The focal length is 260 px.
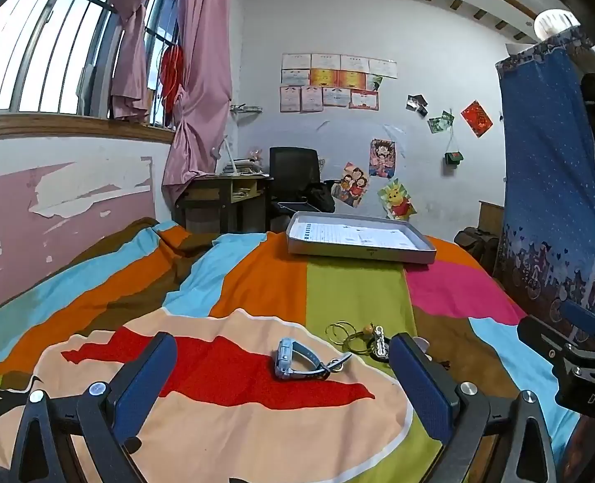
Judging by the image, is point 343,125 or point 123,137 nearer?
point 123,137

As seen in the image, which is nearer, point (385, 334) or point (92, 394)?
point (92, 394)

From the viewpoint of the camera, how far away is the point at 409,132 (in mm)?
2104

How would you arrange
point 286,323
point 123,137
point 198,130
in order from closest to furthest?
point 286,323
point 123,137
point 198,130

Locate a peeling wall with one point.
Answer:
[51, 206]

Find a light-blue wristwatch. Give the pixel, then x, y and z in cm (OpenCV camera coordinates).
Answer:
[302,361], at (0.8, 16.5, 32.6)

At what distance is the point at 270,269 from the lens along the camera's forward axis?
515 millimetres

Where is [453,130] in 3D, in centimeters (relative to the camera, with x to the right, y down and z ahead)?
(156.2, -113.9, 202.2)

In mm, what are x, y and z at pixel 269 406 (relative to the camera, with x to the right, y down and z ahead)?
(-29, 185, 242)

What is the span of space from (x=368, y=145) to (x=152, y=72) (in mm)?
1860

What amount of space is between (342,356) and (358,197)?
6.921 ft

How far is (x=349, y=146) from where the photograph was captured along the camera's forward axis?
2218mm

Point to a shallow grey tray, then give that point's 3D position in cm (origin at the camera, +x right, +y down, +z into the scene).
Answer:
(360, 253), at (13.0, 2.4, 51.8)

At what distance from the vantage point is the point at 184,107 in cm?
130.5

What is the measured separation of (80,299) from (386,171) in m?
2.386

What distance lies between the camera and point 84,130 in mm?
623

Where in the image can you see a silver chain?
(378, 340)

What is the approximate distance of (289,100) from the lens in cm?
217.2

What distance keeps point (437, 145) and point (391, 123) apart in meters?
0.505

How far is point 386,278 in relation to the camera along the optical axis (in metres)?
0.502

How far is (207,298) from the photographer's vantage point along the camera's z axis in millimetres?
480
